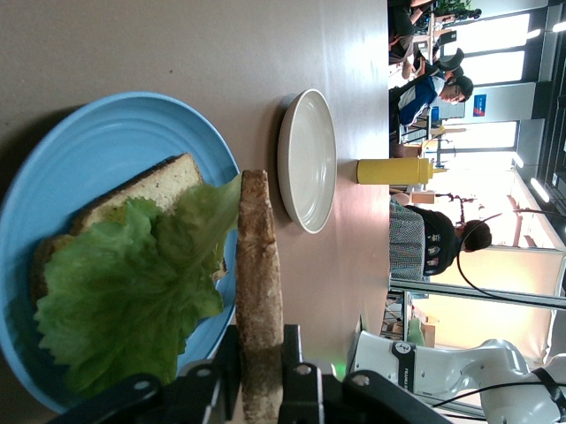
Depth-wise, the bottom bread slice at [141, 190] exceeds the green lettuce leaf at [125, 291] by three centimetres.
Pixel [57, 204] is at a depth of eighteen centimetres.
The bottom bread slice at [141, 190] and the green lettuce leaf at [125, 291] sit about seven centimetres from each other.
The difference in camera distance, pixel [177, 315] minus pixel [92, 291], is four centimetres.
Looking through the camera, pixel [341, 203] is about seventy-four centimetres away.
Pixel [370, 224] lies at roughly one hundred eight centimetres from the camera.
For pixel [133, 184] versus pixel [87, 410], the deeper object is pixel [133, 184].
